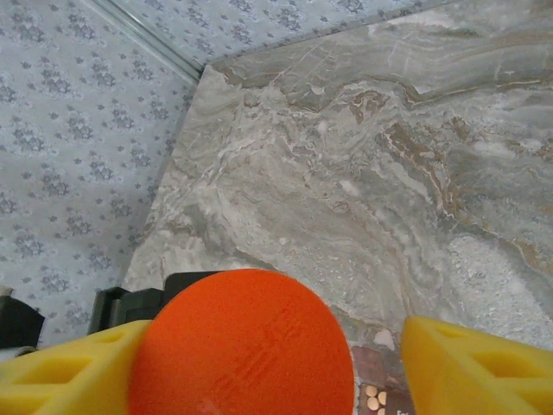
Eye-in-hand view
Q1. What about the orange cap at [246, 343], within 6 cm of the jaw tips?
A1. Yes.

